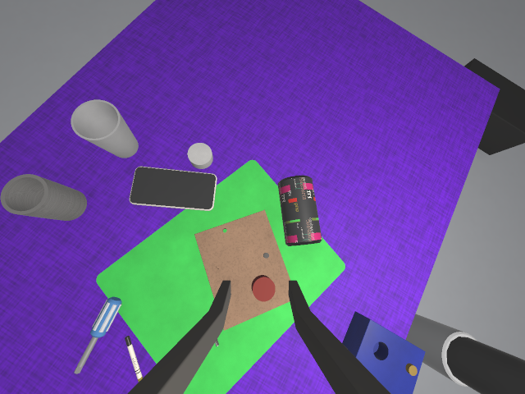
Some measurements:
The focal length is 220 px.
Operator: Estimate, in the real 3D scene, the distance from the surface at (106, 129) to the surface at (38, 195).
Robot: 15.1 cm.
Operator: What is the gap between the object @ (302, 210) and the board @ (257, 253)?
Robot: 1.6 cm.
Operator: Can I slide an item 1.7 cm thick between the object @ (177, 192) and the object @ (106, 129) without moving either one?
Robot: Yep.
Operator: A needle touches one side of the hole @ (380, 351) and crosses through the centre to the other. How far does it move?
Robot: 2.7 cm.
